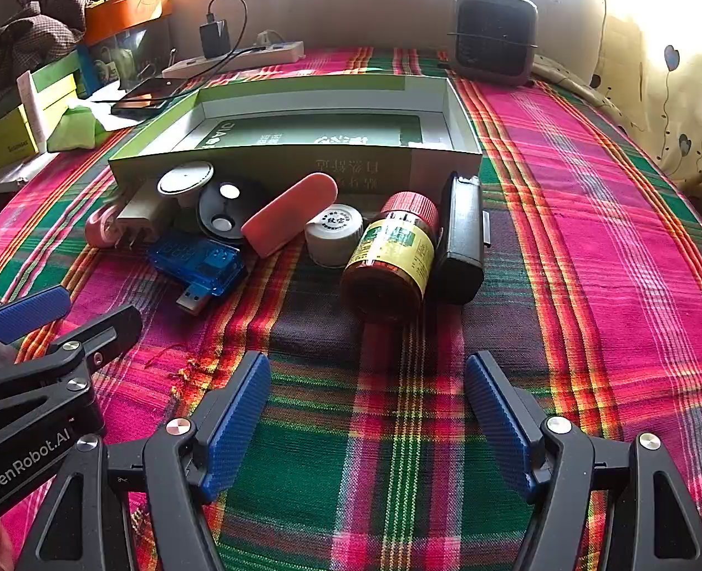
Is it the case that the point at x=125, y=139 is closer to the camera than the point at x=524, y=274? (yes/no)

no

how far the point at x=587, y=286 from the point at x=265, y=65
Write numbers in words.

fifty-four centimetres

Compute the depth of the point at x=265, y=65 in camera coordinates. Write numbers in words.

forty-five centimetres

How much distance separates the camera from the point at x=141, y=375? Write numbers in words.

twelve centimetres

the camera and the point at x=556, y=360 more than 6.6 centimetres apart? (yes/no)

yes

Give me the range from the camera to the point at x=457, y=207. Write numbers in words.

fourteen centimetres

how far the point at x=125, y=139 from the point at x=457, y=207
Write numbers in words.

thirty-seven centimetres

